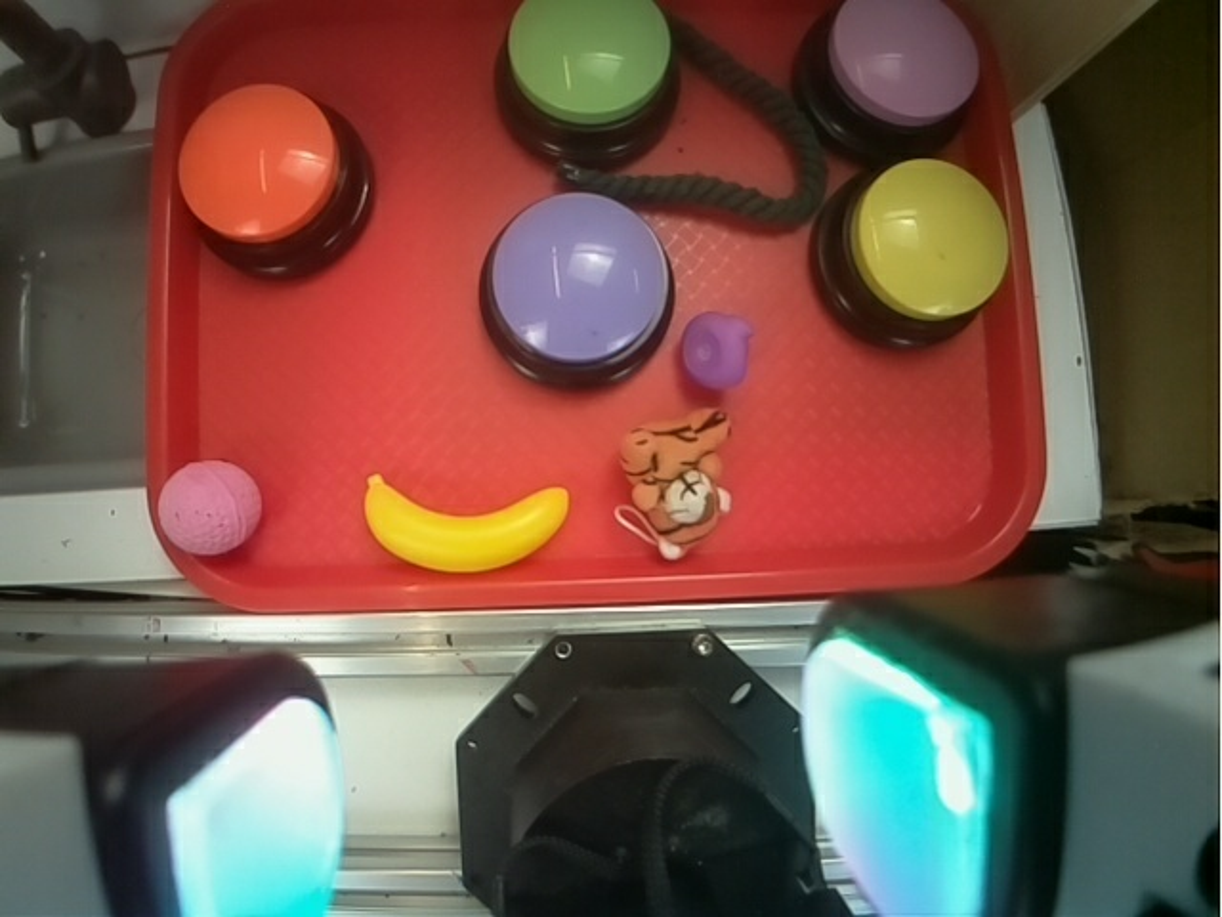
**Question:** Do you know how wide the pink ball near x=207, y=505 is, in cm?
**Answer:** 4.3 cm

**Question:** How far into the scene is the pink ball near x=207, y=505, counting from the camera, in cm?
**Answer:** 26.6 cm

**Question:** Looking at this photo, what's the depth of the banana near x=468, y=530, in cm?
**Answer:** 27.7 cm

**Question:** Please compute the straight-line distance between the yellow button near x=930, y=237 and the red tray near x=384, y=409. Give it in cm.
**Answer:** 26.3 cm

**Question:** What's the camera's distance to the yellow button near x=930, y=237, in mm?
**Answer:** 275 mm

